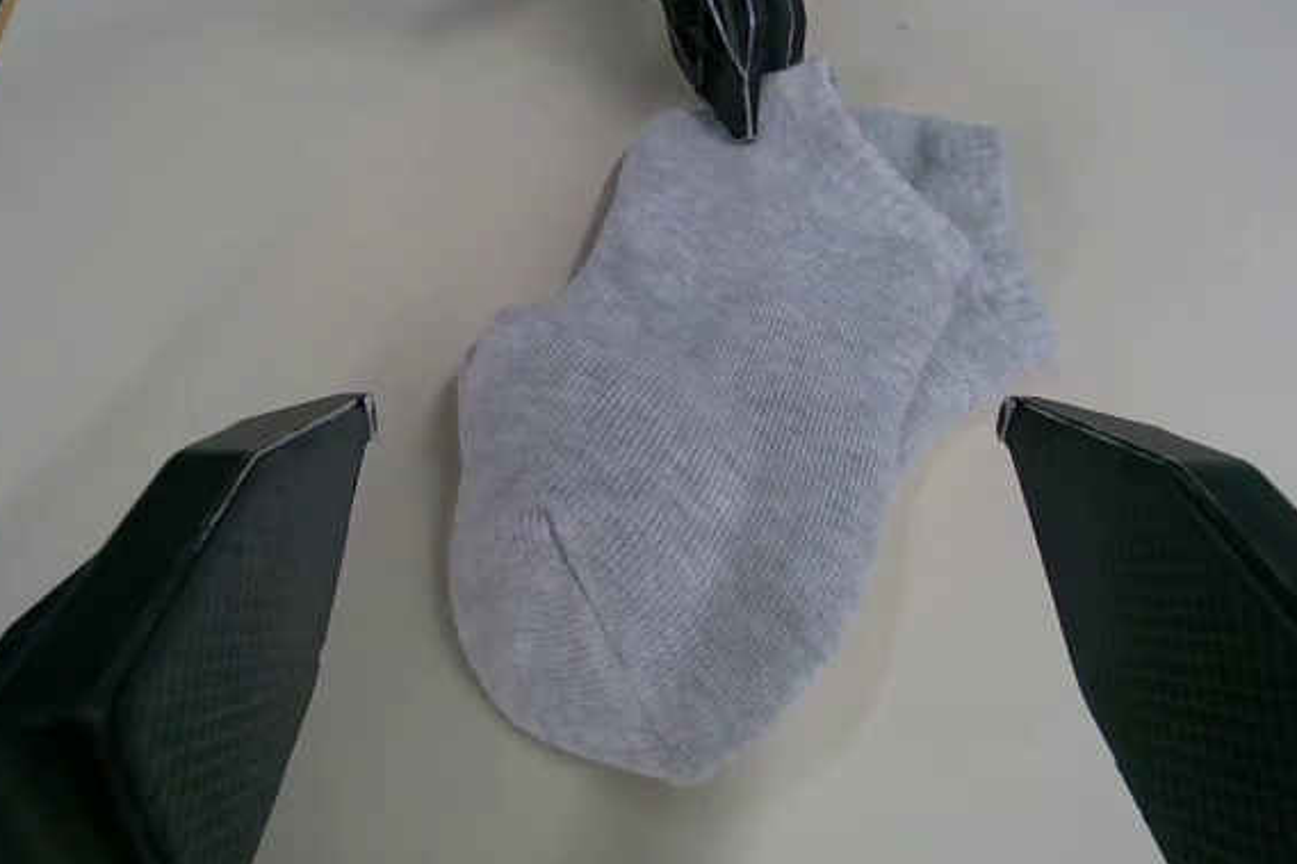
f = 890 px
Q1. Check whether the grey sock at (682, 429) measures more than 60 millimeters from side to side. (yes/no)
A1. yes

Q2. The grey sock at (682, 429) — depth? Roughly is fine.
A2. 6 inches

